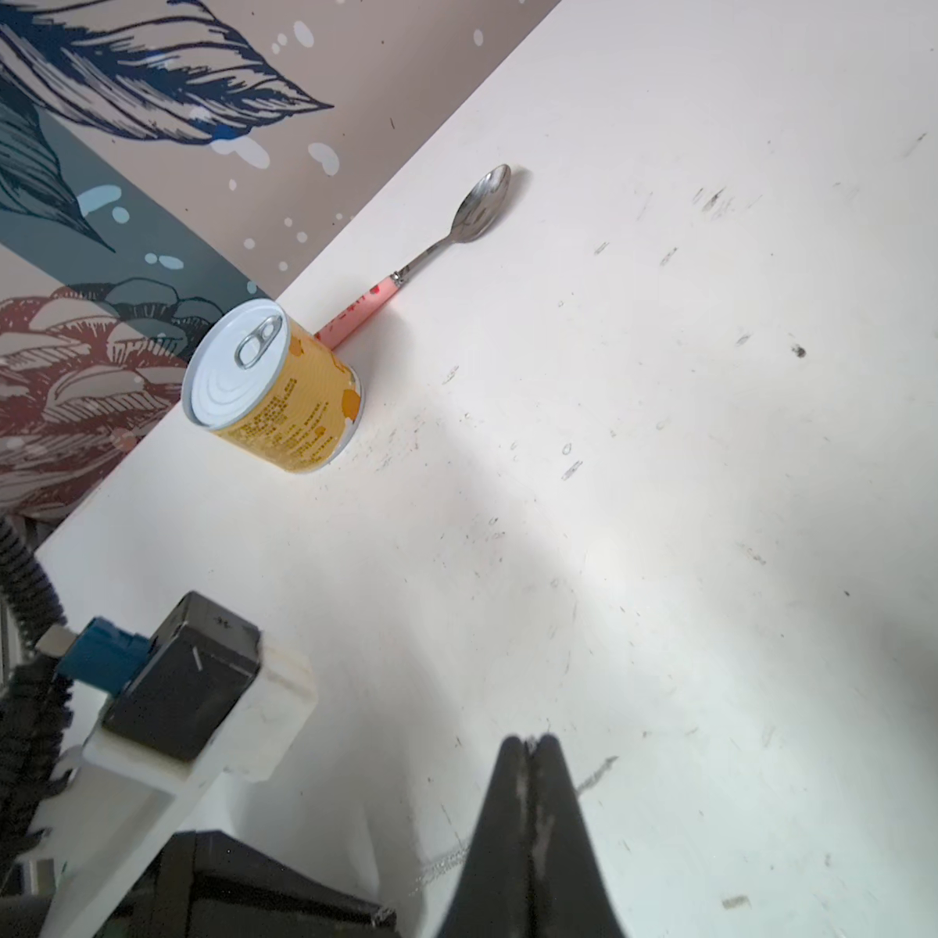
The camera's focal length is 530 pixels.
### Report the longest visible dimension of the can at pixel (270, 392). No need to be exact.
96 mm

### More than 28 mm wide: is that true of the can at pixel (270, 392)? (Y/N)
Y

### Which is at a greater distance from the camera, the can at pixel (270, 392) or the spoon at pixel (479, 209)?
the spoon

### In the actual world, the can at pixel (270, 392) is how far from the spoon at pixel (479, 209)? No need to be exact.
167 mm

